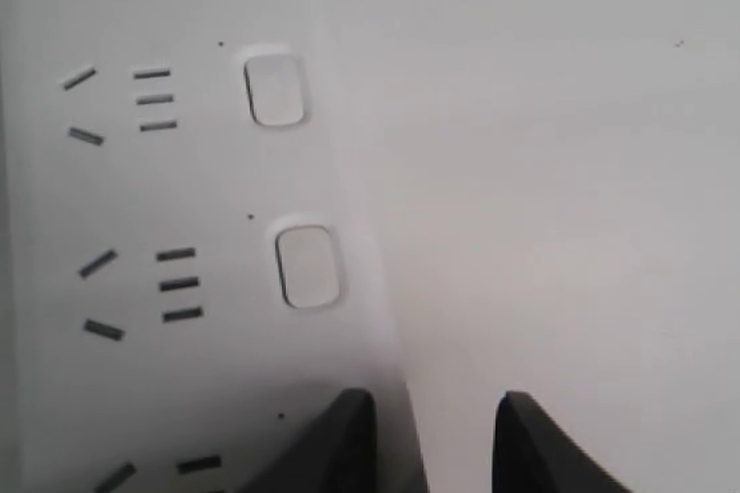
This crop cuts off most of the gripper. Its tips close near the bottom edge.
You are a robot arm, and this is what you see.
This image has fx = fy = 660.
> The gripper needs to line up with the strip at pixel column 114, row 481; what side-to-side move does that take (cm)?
Left: 5.5 centimeters
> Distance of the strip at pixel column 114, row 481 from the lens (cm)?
Around 11.4 centimeters
